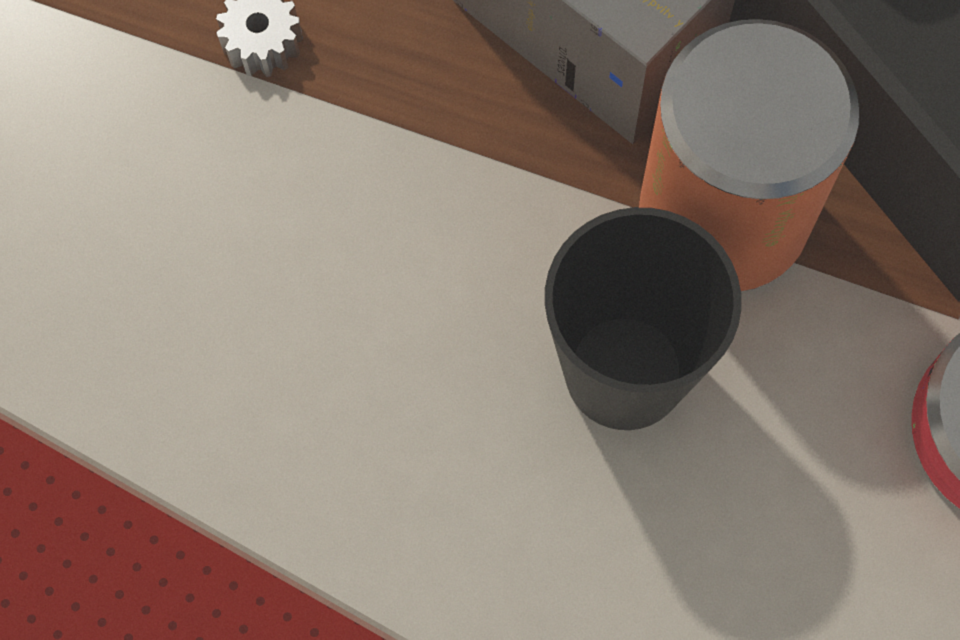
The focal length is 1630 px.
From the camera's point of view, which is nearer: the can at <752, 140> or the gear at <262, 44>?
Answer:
can
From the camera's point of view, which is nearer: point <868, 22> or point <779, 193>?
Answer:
point <779, 193>
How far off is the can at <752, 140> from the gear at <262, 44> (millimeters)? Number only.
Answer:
237
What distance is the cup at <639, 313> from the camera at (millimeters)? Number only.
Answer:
685
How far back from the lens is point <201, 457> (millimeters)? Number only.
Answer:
678
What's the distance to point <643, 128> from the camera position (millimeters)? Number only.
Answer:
716
